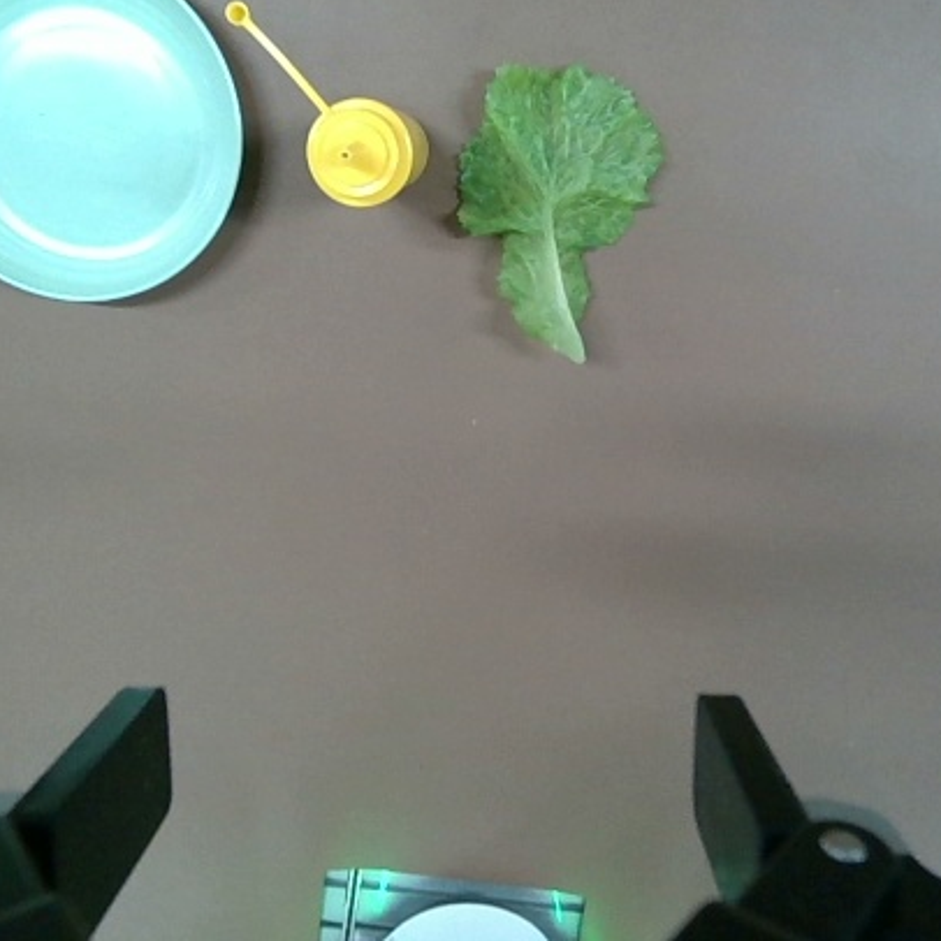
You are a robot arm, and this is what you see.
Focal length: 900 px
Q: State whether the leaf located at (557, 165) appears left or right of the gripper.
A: From what I can see, right.
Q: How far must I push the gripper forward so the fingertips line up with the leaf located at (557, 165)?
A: It's 37.7cm.
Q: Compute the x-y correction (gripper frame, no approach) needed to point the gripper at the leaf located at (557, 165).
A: You'd move 4.8cm right and 14.7cm up.
